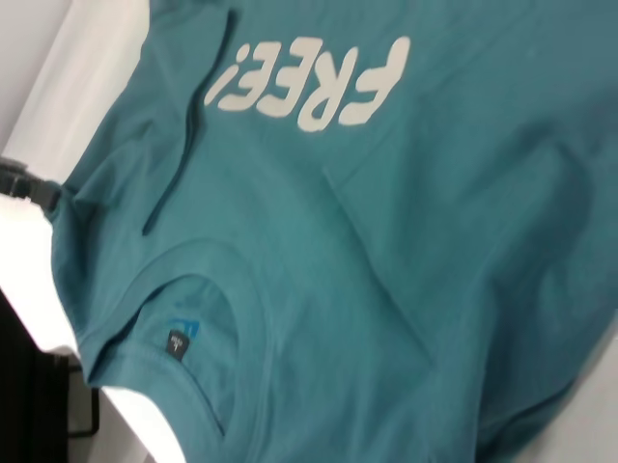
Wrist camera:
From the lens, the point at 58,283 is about 48 cm away.
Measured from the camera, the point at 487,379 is 22 cm away.
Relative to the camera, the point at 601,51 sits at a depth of 22 cm.
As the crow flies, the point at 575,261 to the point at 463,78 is 10 cm.
